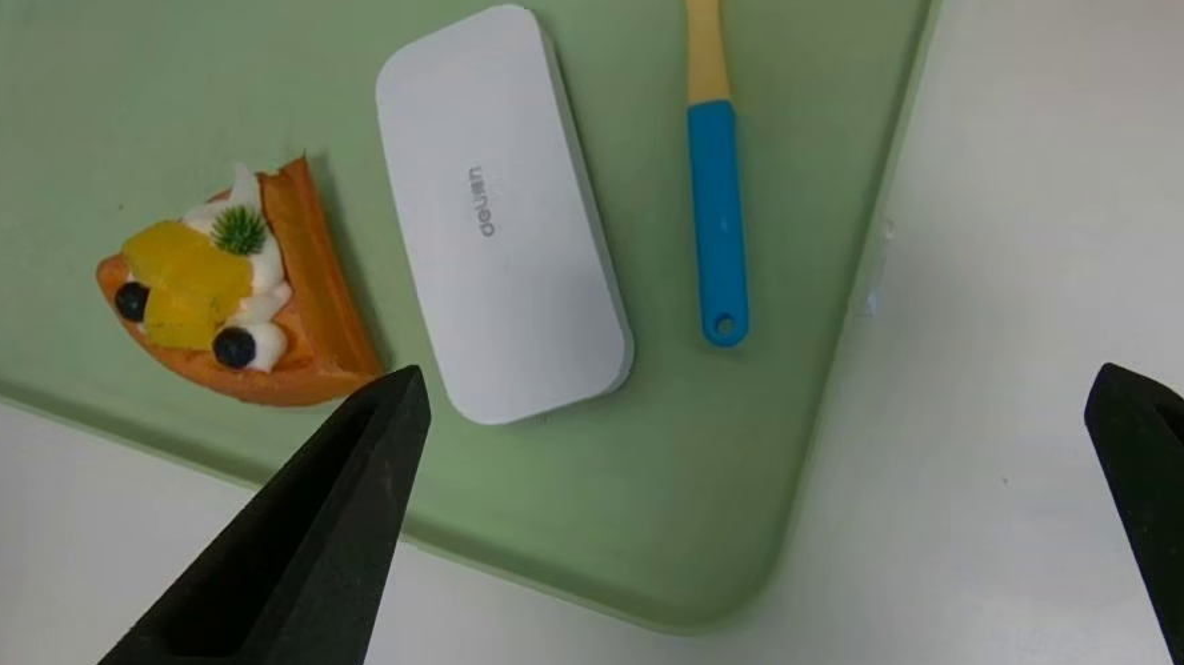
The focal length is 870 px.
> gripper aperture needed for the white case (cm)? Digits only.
6.3
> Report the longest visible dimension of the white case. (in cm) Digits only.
13.0
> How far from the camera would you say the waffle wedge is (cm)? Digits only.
27.0
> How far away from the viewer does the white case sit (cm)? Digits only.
26.6
